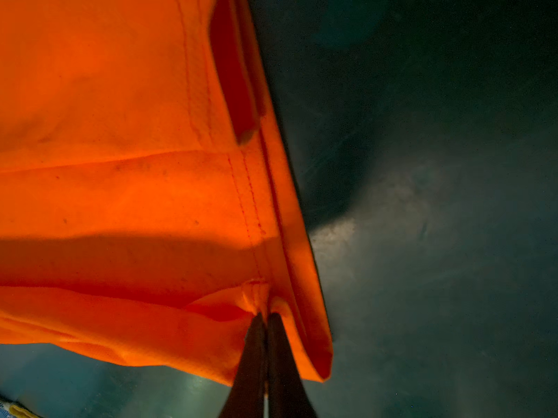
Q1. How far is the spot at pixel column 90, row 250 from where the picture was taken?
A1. 13 cm

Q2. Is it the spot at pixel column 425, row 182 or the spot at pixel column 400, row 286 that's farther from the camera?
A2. the spot at pixel column 400, row 286

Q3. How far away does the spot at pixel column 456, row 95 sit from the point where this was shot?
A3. 7 cm

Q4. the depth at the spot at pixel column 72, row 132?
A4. 8 cm

